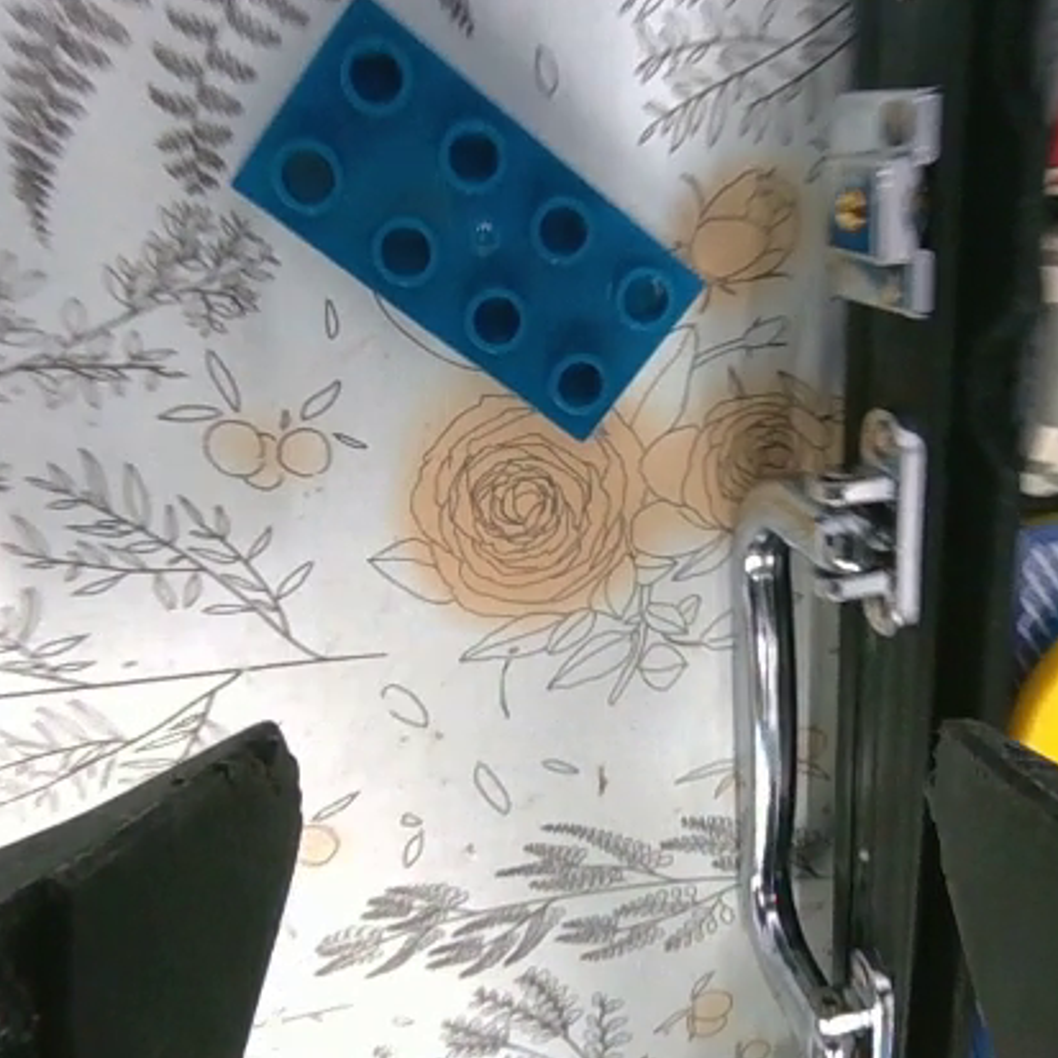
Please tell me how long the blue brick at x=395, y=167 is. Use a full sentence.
Measured end to end, the blue brick at x=395, y=167 is approximately 2.4 in.

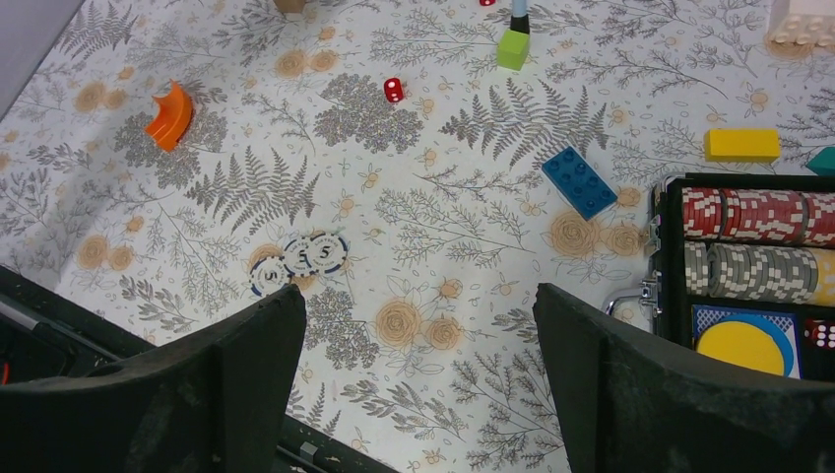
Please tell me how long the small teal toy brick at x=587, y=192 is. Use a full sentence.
Measured end to end, the small teal toy brick at x=587, y=192 is approximately 2.4 in.

